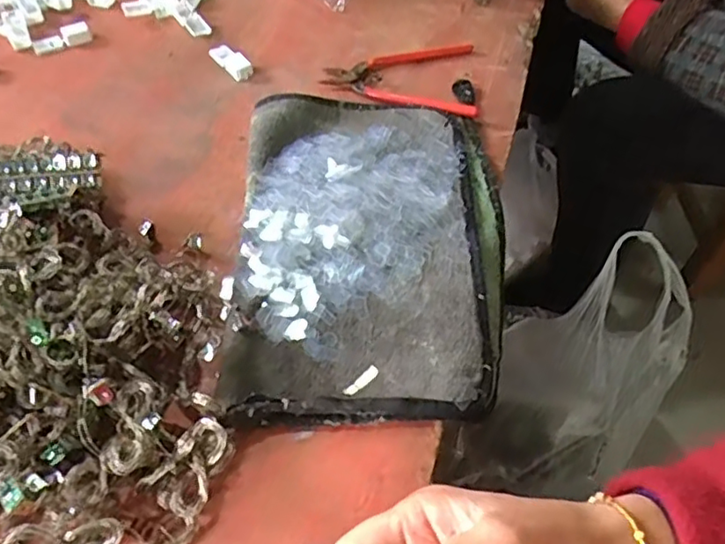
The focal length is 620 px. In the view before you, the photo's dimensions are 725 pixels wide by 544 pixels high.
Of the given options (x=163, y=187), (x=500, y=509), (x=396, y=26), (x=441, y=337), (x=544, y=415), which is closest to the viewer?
(x=500, y=509)

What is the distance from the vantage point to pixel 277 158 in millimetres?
488

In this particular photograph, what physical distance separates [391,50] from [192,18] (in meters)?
0.199

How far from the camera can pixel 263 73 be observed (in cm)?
58.3

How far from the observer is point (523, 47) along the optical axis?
0.612 m

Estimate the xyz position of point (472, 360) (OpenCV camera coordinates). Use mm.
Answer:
(69, 56, 392)

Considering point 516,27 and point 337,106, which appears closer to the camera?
point 337,106

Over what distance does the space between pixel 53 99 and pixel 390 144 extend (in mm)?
308

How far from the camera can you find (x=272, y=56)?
23.54 inches

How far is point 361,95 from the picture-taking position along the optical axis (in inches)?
21.84

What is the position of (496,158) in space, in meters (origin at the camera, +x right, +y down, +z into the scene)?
(0.111, -0.094, 0.514)

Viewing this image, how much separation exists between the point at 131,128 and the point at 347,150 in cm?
19.2

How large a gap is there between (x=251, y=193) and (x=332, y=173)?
0.207 feet

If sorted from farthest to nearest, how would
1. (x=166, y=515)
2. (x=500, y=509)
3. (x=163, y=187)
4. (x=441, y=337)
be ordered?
(x=163, y=187) → (x=441, y=337) → (x=166, y=515) → (x=500, y=509)

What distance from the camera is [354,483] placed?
0.350 meters

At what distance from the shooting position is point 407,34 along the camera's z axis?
62.6cm

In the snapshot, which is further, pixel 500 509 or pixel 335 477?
pixel 335 477

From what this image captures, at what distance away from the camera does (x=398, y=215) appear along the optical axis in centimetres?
45.1

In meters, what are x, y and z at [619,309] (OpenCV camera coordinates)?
(0.455, 0.066, 1.094)

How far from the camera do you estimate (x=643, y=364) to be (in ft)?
2.365

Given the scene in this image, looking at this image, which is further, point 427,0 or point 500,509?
point 427,0

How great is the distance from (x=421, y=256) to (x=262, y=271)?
0.111 m

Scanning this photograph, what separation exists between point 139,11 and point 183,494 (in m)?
0.500
